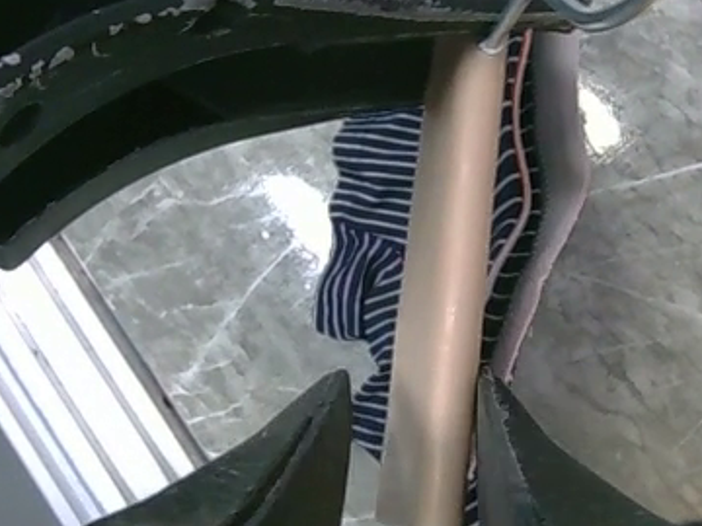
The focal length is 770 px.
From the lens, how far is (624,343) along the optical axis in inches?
13.80

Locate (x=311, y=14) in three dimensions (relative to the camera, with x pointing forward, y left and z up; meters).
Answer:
(0.130, 0.006, 0.041)

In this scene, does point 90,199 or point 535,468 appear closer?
point 535,468

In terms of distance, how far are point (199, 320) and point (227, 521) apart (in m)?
0.352

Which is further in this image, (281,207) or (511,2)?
(281,207)

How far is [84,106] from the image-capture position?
0.120 m

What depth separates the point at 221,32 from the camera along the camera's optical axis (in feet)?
0.410

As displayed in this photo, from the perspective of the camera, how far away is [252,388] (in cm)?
41.3

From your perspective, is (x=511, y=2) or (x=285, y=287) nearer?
(x=511, y=2)

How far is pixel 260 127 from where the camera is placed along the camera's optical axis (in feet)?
0.551

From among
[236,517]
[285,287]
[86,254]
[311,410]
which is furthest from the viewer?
[86,254]

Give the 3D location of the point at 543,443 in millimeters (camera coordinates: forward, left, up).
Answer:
(103, -26, -25)

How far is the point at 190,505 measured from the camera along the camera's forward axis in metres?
0.085

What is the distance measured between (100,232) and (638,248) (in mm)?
292

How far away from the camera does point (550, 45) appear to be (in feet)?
0.629

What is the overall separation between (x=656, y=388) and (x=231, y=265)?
0.227 meters

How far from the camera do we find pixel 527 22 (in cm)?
15.1

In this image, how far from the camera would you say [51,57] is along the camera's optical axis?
0.104 m

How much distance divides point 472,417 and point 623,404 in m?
0.239

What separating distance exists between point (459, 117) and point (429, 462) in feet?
0.218

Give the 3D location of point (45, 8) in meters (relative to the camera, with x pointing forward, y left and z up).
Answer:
(0.113, 0.042, 0.035)

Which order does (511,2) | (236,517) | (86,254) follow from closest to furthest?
(236,517) < (511,2) < (86,254)

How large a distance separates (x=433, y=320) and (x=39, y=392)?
37.5 cm
